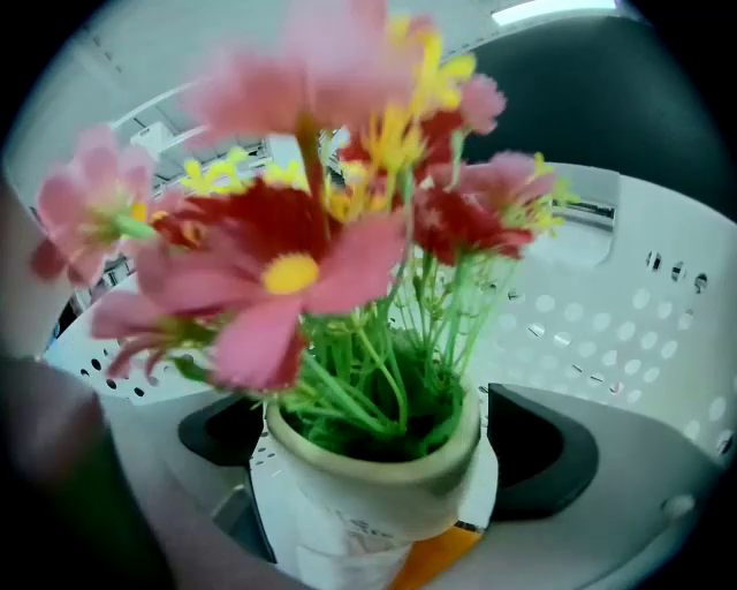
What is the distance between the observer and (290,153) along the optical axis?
1.12m

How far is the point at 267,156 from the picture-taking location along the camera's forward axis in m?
0.98

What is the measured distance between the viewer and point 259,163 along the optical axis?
796 millimetres
